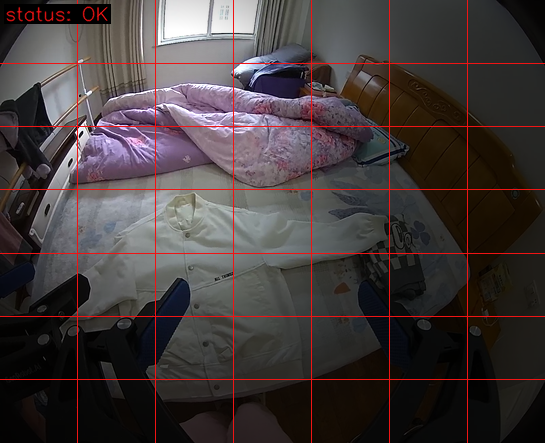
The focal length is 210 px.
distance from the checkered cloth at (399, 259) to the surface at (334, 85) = 2130 mm
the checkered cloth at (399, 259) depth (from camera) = 703 mm
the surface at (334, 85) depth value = 1951 mm
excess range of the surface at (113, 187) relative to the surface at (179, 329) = 274 mm
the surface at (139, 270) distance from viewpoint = 582 mm
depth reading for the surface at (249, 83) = 2039 mm
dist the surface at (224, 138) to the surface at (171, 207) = 382 mm
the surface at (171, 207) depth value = 750 mm
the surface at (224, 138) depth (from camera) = 876 mm
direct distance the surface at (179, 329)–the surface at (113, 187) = 731 mm
